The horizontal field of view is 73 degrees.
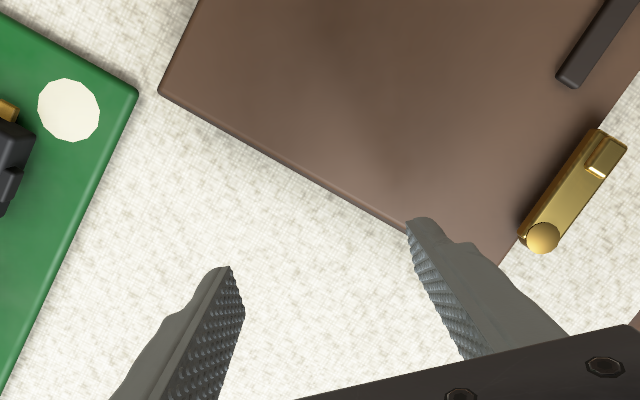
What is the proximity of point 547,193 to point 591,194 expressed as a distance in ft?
0.06

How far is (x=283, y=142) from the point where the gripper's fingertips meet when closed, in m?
0.07

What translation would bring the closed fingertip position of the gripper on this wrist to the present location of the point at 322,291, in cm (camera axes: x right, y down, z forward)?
(0.0, 3.0, 9.8)

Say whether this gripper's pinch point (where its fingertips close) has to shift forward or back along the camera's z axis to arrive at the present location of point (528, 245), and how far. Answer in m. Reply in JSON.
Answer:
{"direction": "forward", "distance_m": 0.023}

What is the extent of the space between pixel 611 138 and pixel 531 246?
0.06m

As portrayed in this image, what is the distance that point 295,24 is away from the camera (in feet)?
0.64

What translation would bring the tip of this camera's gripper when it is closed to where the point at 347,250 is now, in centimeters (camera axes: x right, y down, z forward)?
(1.6, 0.3, 9.2)

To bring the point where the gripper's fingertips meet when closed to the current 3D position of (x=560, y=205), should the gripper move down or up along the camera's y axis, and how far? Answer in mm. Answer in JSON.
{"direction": "up", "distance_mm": 27}

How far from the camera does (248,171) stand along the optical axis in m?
0.26

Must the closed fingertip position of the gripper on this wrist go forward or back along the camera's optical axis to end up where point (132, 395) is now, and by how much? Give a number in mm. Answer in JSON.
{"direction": "back", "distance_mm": 79}

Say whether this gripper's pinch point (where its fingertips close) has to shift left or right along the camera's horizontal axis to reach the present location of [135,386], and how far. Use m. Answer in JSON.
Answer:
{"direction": "left", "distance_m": 0.048}

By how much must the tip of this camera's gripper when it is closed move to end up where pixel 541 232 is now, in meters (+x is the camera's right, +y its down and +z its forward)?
(0.103, -0.014, 0.021)

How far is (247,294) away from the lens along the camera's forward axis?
0.28m

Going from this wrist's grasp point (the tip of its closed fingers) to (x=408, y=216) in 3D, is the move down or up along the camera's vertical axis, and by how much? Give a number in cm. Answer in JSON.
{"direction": "up", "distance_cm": 2.1}

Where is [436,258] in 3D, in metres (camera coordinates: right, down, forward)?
(0.037, 0.018, 0.136)

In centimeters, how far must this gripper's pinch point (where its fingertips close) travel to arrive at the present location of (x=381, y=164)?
6.1

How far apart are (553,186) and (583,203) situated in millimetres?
16

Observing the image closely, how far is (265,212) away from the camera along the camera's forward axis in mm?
270

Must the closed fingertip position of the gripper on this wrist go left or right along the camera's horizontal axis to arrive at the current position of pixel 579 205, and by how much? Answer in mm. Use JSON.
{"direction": "right", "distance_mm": 120}

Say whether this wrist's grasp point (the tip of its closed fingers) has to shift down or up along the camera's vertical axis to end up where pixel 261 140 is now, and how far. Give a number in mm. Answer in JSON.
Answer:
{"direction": "up", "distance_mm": 58}
